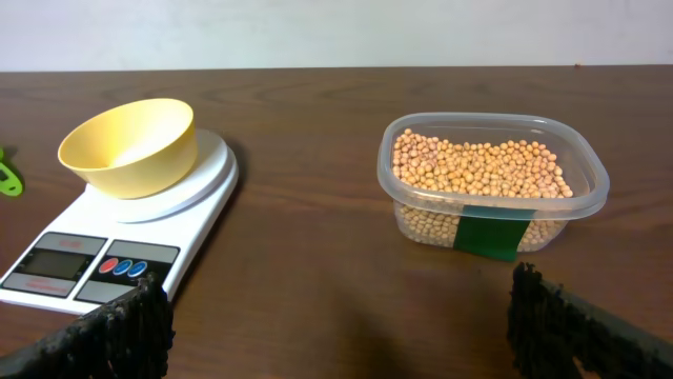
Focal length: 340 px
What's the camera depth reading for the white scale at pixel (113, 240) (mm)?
The camera sees the white scale at a depth of 297 mm.
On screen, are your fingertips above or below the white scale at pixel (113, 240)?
In the shot, the fingertips are below the white scale at pixel (113, 240).
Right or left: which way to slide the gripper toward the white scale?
Aligning the TCP with the white scale requires a shift to the left.
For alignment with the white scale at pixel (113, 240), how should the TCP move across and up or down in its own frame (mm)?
The alignment correction needed for the white scale at pixel (113, 240) in the end effector's frame is 194 mm left and 94 mm down.
